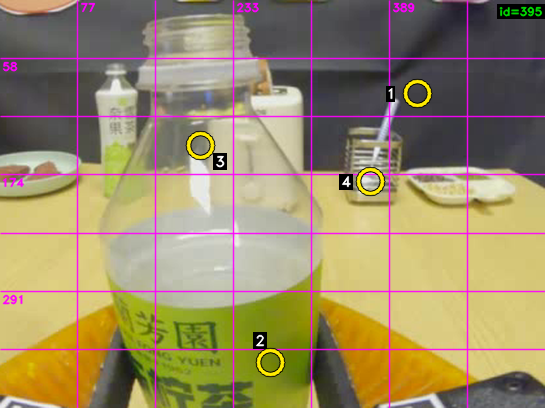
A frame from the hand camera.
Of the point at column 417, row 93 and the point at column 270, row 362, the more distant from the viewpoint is the point at column 417, row 93.
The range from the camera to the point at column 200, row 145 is 99 mm.
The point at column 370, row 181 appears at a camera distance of 563 mm.
